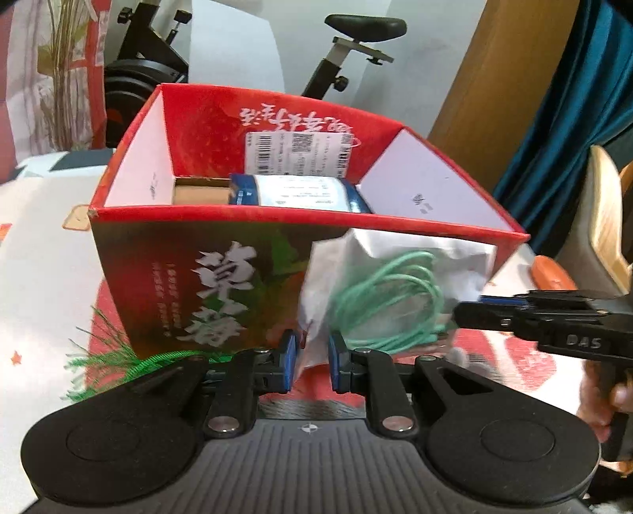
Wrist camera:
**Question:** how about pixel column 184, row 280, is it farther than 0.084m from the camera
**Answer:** yes

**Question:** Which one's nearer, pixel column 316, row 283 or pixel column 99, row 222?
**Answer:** pixel column 99, row 222

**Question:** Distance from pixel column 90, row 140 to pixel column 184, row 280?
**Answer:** approximately 0.690m

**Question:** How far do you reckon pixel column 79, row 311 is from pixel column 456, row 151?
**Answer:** approximately 0.871m

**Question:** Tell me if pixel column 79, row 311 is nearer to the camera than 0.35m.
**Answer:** yes

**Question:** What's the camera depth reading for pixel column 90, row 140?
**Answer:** approximately 0.521m

